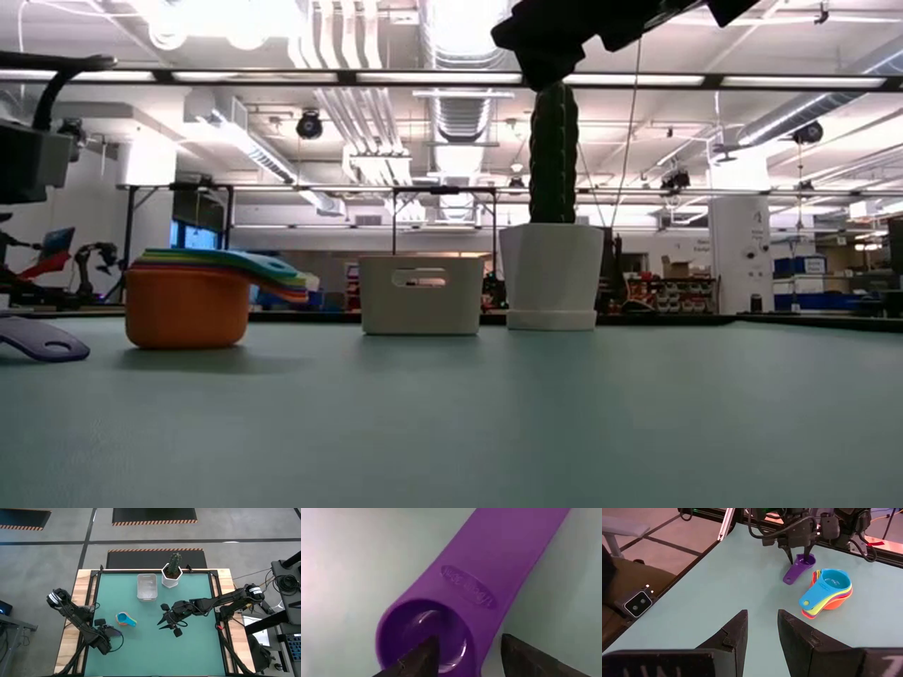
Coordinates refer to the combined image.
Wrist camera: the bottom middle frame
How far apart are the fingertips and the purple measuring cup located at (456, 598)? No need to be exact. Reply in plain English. The distance from the fingertips to the purple measuring cup located at (456, 598) is 3 cm.
